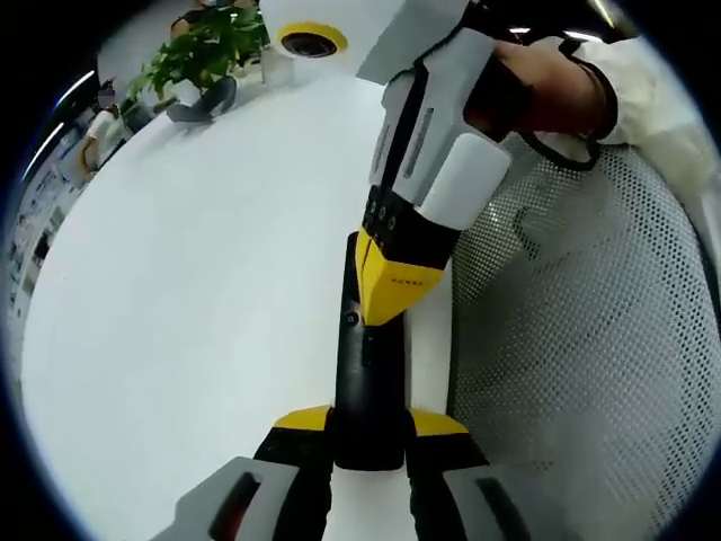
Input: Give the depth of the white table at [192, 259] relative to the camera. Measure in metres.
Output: About 0.164 m.
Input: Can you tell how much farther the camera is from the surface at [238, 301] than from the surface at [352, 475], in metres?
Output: About 0.045 m.
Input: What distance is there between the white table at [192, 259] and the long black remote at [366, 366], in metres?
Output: About 0.174 m.
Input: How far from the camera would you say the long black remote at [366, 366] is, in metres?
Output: About 0.111 m.
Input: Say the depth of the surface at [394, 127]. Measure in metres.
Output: About 0.087 m.
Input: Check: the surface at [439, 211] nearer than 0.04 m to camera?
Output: No.
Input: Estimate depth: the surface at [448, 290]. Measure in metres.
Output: About 0.162 m.
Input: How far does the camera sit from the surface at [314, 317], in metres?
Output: About 0.150 m.
